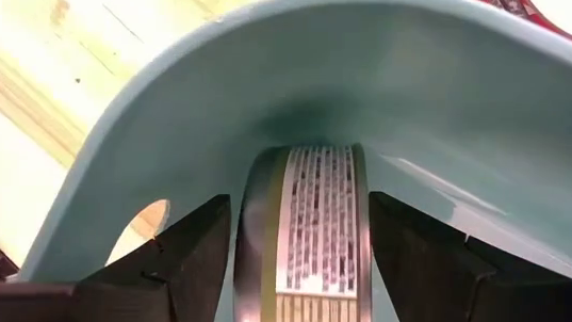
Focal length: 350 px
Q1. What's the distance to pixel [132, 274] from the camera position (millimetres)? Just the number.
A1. 60

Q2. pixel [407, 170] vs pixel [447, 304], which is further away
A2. pixel [407, 170]

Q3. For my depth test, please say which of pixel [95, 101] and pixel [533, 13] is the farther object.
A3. pixel [95, 101]

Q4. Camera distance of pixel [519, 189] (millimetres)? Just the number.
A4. 153

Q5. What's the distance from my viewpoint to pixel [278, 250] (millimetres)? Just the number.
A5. 89

